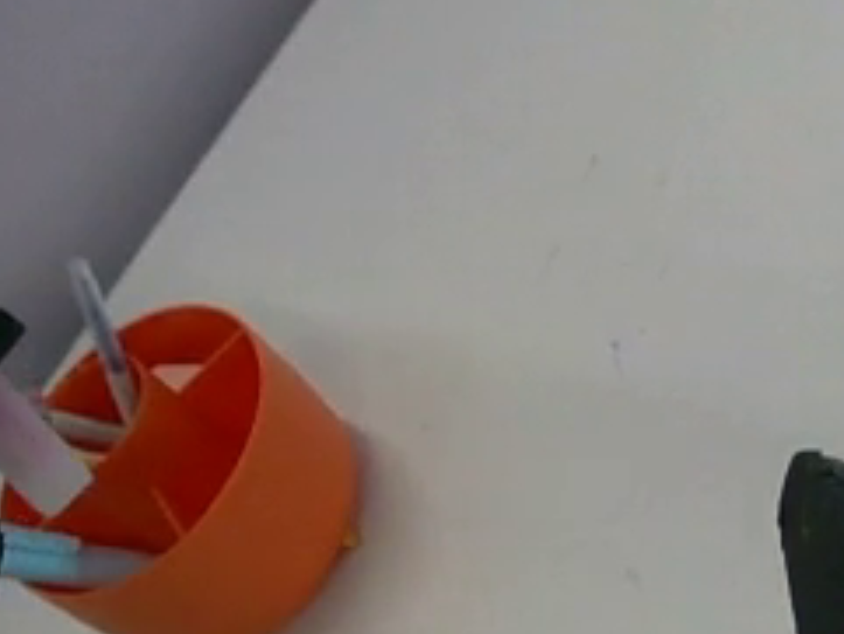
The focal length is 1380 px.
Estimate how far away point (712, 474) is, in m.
0.55
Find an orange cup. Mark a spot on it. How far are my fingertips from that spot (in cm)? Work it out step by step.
Where the fingertips would meet: pixel (382, 489), depth ≈ 14.9 cm
Orange cup: pixel (232, 478), depth ≈ 61.1 cm
Forward = object depth - fingertip depth = 61.1 - 14.9 = 46.2 cm
Right of the fingertips ≈ -8.5 cm
Down from the fingertips ≈ 5.5 cm
Distance = sqrt(forward^2 + right^2 + down^2) = sqrt(46.2^2 + (-8.5)^2 + 5.5^2) = 47.3 cm
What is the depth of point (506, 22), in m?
0.80
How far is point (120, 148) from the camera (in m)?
0.90
